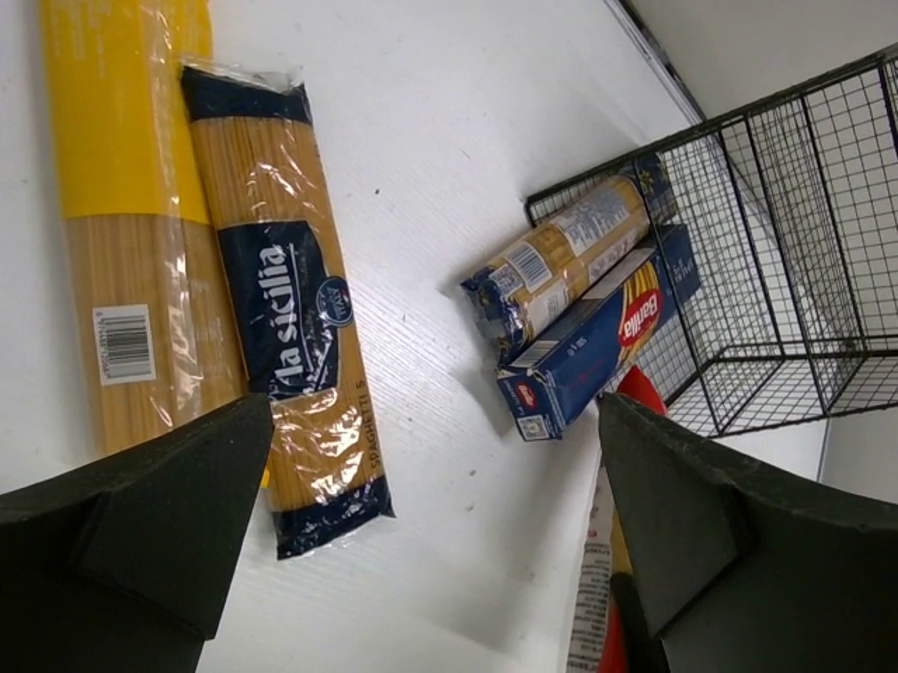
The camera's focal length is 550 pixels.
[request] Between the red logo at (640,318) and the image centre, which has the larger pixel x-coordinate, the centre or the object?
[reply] the object
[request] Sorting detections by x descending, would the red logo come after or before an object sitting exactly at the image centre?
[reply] before
